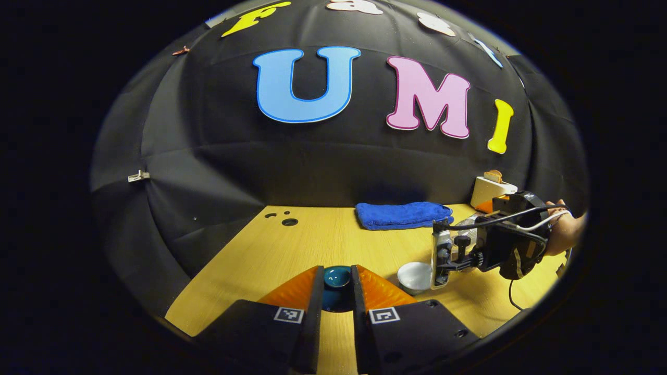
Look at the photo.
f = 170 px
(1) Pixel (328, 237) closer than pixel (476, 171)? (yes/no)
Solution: yes
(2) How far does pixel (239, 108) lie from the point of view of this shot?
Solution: 15.6 in
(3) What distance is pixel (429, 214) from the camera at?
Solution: 20.0 in
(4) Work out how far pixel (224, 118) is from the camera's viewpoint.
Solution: 15.9 in
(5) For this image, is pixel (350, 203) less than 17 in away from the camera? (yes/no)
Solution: no
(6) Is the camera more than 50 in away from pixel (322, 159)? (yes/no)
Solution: no
